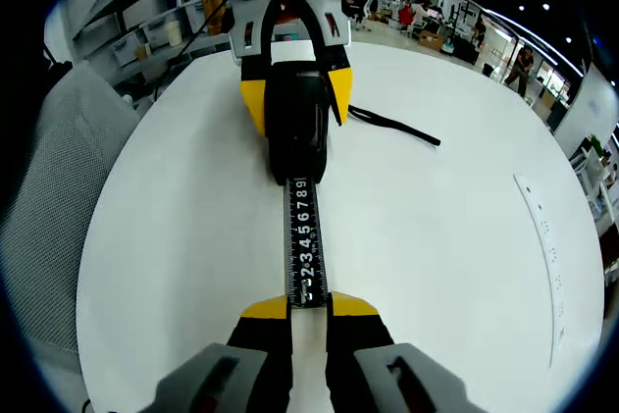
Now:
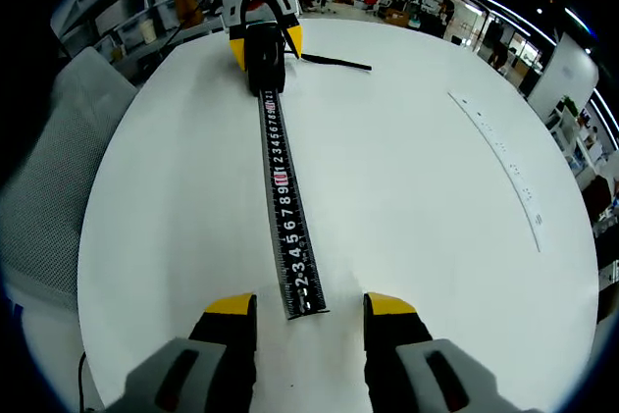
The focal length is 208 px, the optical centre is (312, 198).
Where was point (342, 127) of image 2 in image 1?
[403, 267]
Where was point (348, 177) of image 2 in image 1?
hidden
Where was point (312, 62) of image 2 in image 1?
[363, 119]
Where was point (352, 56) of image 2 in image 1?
[413, 112]
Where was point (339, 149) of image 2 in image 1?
[393, 310]
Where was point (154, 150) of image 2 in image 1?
[142, 244]
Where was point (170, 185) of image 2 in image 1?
[164, 315]
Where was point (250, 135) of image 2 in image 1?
[269, 270]
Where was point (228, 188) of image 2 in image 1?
hidden
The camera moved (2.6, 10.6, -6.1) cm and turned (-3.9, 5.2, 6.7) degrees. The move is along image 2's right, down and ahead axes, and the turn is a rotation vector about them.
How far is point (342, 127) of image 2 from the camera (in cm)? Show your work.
Same point in image 1: (403, 267)
Lens distortion: too large to triangulate
Depth ≈ 20.3 cm
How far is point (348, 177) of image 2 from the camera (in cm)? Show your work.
Same point in image 1: hidden, so can't triangulate
Depth ≈ 17.4 cm
